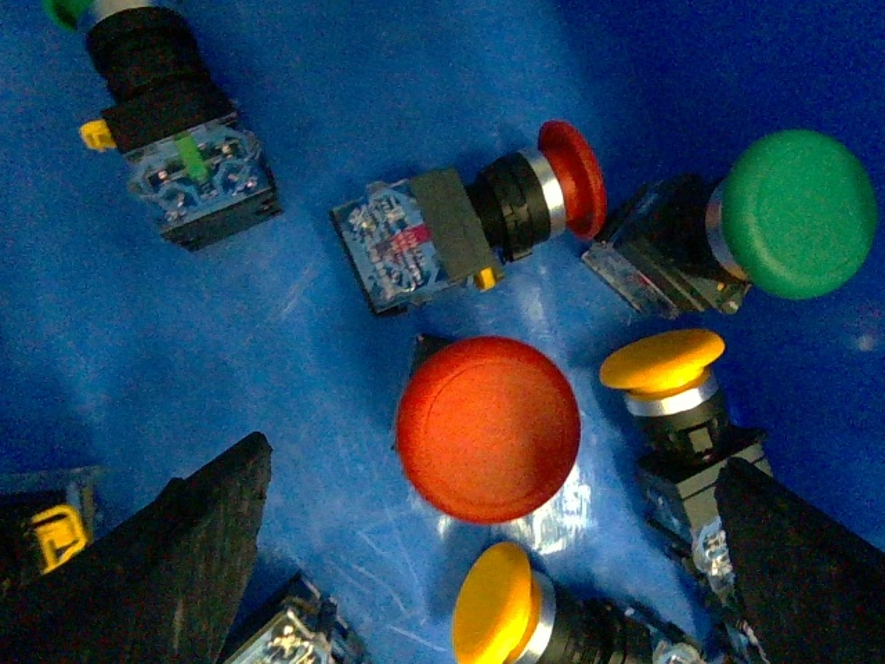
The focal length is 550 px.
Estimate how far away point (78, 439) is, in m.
0.162
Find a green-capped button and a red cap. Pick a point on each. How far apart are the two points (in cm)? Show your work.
Green-capped button: at (799, 215), depth ~ 12.1 cm
Red cap: at (487, 418), depth ~ 11.1 cm
Difference across the image ~ 8.3 cm
Depth difference = 12.1 - 11.1 = 1.0 cm
Straight-line distance = sqrt(difference across the image**2 + depth difference**2) = sqrt(8.3**2 + 1.0**2) = 8.4 cm
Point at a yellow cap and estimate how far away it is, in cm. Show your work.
Position in the image: (661, 365)
Opposite edges: (603, 384), (724, 344)
Size in pixels = sqrt((724 - 603)**2 + (384 - 344)**2) = 127 px
Actual size ~ 3.7 cm
Depth = focal length * actual size / size in pixels = 550 * 3.7 / 127 = 16.0 cm
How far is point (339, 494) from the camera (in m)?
0.174
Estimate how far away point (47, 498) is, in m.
0.141
